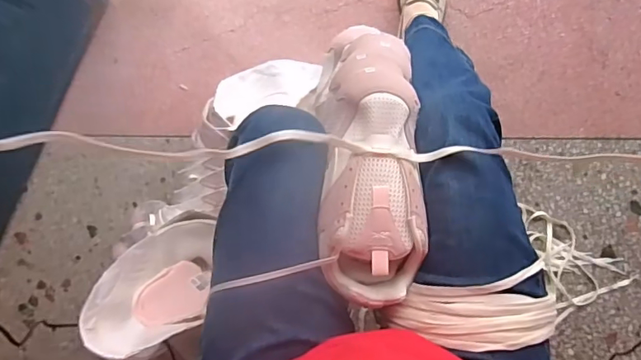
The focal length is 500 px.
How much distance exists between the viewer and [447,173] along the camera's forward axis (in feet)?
1.596

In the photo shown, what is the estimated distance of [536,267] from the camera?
1.591 feet

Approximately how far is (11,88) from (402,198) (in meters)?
0.715

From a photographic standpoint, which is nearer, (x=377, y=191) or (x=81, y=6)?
(x=377, y=191)

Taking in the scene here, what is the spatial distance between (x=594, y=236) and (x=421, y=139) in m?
0.569

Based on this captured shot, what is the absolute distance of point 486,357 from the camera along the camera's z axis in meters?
0.461

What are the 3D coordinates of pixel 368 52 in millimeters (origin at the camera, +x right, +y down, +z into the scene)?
(52, -136, 530)

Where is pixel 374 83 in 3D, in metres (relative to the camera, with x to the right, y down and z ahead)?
(0.055, -0.095, 0.491)

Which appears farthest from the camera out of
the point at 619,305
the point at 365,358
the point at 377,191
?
the point at 619,305

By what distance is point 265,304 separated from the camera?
1.571 ft

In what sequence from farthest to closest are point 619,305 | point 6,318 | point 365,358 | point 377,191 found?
point 6,318 > point 619,305 > point 377,191 > point 365,358

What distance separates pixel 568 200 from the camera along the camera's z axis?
89.4cm

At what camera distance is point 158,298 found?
0.648 m

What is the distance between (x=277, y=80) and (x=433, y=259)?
1.621 ft

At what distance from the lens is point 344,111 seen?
0.511 m

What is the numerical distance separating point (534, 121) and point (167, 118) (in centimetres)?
69.5

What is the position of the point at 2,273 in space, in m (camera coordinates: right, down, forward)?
(-0.590, 0.174, 1.008)

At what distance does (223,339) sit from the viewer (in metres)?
0.503

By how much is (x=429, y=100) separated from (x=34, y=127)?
0.745m

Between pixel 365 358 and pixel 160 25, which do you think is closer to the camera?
pixel 365 358

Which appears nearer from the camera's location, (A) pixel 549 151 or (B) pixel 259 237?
(B) pixel 259 237

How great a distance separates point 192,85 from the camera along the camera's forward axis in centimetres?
97.8

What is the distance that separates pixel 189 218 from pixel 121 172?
1.086 feet
